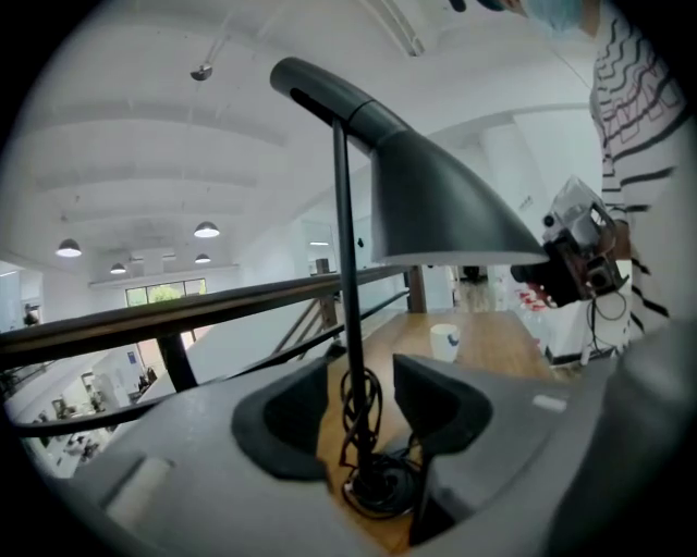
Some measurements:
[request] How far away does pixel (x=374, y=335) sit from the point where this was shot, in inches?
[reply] approximately 33.7in
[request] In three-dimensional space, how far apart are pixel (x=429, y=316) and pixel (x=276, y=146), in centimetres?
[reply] approximately 437.3cm
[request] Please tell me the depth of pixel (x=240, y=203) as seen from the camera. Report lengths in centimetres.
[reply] approximately 425.6cm
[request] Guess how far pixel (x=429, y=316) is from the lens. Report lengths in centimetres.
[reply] approximately 98.0cm
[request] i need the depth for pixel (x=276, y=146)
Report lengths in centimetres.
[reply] approximately 291.1cm
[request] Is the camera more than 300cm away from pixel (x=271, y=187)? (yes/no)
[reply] yes
